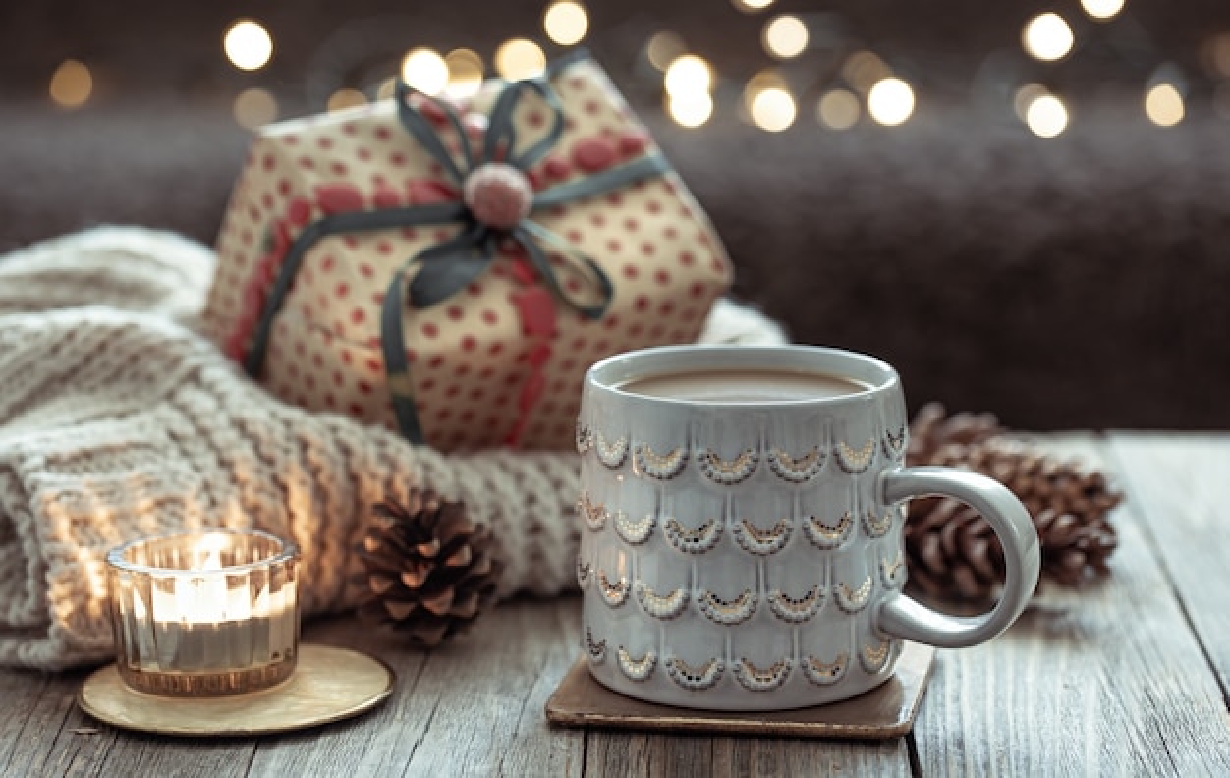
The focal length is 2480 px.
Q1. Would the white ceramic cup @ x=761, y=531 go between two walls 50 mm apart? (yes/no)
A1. No.

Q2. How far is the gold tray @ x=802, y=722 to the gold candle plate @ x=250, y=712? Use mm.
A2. 149 mm.

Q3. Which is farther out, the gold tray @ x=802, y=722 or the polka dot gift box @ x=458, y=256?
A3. The polka dot gift box.

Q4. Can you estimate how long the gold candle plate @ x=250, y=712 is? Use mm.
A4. 85 mm.

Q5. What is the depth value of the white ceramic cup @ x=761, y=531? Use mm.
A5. 658 mm.

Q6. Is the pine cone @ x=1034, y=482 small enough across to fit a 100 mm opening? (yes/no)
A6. Yes.

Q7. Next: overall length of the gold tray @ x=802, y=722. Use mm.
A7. 99 mm.

